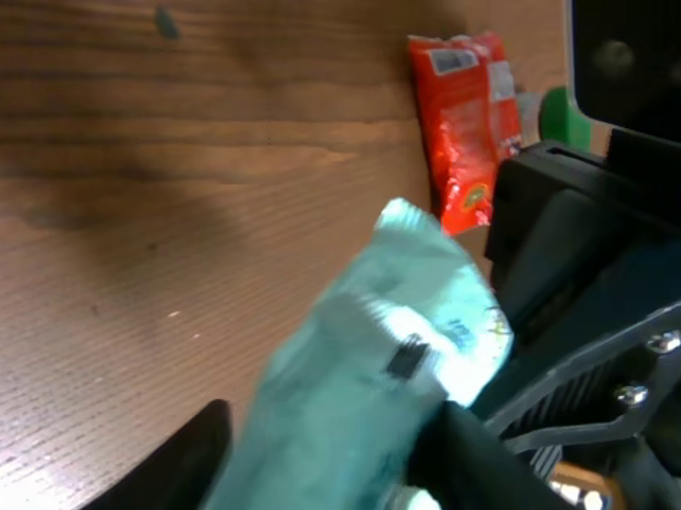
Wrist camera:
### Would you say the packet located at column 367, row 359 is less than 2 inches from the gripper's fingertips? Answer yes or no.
yes

